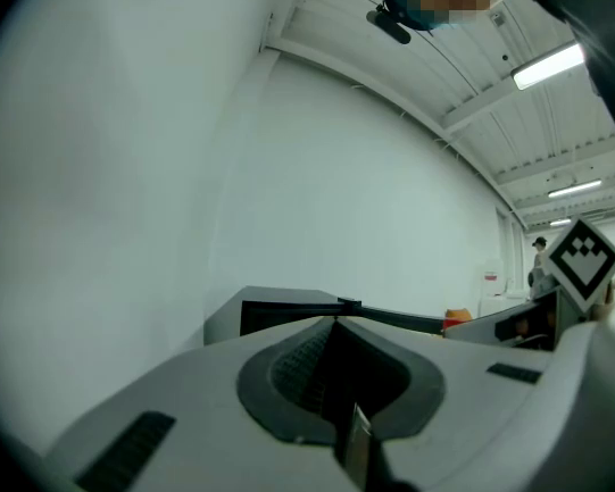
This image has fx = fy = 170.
### Point <427, 175> is how far from the camera?
roughly 1.29 meters

### the depth at point <204, 97>?
roughly 0.53 meters

### Report the depth value at point <434, 216>.
roughly 1.26 meters

### Estimate the camera's range to point <488, 239>.
roughly 1.62 meters

### Of point <354, 255> and point <478, 298>, which has the smaller depth?
point <354, 255>

### What's the distance to point <442, 189> from the camera position?
roughly 1.34 meters

